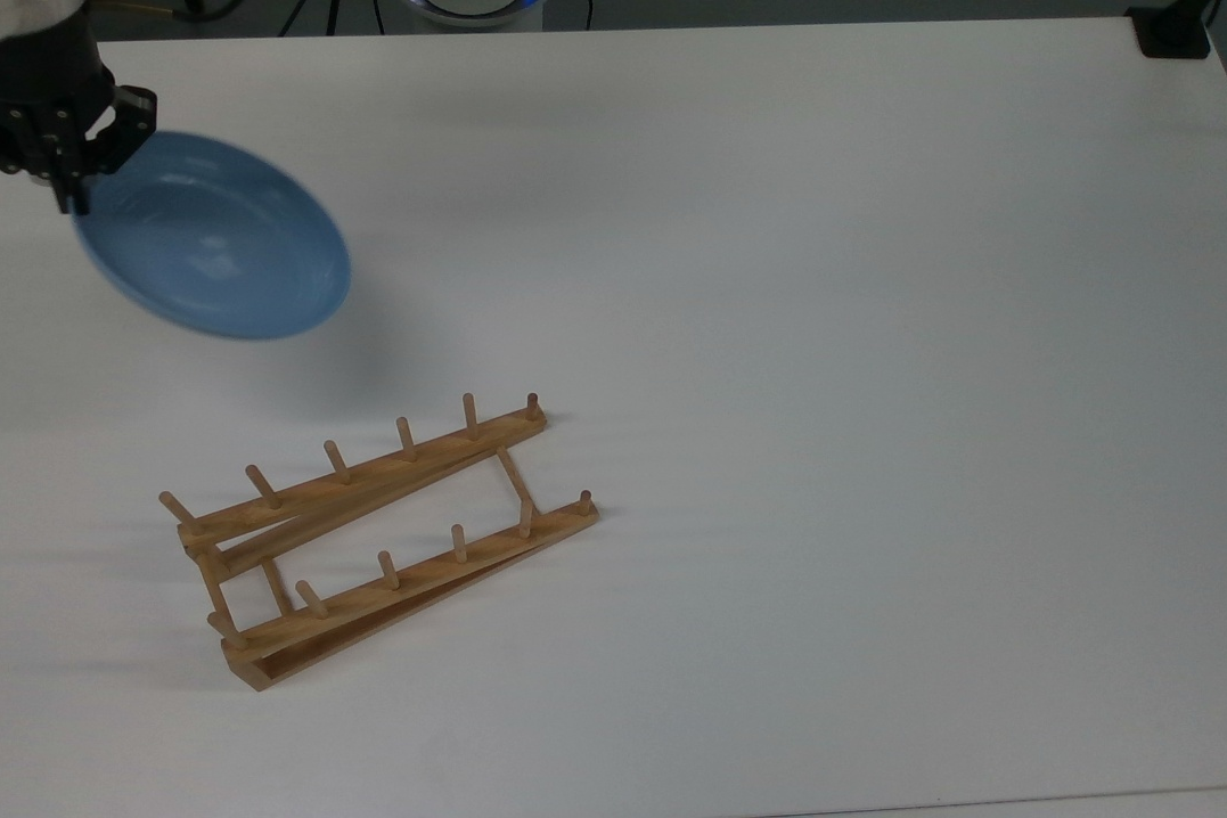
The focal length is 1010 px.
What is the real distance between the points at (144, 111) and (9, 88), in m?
0.084
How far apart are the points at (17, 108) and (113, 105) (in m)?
0.052
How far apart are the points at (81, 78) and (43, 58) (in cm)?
2.9
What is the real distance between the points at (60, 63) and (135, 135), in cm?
8.0
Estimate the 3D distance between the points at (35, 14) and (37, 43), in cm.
2.6
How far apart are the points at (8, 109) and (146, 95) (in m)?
0.078
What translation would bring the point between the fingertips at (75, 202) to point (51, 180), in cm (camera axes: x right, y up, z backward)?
0.2, 0.7, 3.6
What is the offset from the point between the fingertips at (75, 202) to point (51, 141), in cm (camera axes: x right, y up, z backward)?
0.4, 3.0, 4.1
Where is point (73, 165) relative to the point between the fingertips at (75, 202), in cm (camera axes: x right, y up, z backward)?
2.1, 1.4, 4.7
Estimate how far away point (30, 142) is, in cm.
61.7
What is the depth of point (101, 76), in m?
0.595
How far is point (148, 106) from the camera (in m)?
0.628
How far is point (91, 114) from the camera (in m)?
0.612
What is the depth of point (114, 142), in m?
0.636
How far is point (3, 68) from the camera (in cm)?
54.2
